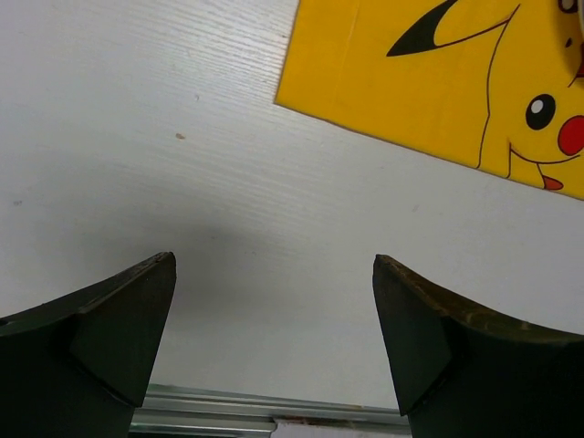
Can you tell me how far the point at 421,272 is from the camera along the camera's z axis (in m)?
0.326

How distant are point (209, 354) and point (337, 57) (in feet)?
0.852

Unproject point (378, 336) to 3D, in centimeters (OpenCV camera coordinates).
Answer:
(8.7, 10.7, 33.6)

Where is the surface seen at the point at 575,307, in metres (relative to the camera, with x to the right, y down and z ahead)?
(0.307, 0.090, 0.375)

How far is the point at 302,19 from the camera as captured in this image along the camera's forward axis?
24.9 centimetres

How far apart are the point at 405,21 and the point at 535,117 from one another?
0.475 feet

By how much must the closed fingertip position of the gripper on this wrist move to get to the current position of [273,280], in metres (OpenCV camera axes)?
(-0.005, 0.032, 0.150)

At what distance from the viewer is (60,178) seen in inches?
9.78

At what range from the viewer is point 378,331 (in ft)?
1.096

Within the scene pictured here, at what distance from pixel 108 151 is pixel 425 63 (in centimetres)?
24.5

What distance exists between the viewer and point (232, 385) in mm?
320

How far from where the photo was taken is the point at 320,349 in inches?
12.90

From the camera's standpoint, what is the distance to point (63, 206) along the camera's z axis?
25.4 centimetres

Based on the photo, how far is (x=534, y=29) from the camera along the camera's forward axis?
0.929 feet

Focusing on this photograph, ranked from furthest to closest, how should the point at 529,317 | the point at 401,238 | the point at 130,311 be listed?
the point at 529,317 > the point at 401,238 > the point at 130,311

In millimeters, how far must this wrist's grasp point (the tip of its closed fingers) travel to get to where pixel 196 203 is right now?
140

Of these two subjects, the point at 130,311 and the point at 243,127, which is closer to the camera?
the point at 130,311

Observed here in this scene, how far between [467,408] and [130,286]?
93mm

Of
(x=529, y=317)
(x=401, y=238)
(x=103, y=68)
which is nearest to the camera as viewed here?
(x=103, y=68)

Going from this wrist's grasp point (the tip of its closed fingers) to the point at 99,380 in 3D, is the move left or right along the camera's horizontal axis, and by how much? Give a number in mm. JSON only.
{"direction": "left", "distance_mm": 42}

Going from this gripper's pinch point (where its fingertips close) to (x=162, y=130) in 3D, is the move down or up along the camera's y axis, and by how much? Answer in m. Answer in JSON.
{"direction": "up", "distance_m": 0.082}

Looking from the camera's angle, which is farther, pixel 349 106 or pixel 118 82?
pixel 349 106

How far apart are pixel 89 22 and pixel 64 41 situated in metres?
0.021

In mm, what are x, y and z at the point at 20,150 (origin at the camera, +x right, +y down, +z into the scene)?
(-179, -49, 239)

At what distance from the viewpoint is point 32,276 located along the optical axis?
10.34 inches

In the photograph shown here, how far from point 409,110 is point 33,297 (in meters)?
0.322

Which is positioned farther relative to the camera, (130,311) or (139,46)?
(139,46)
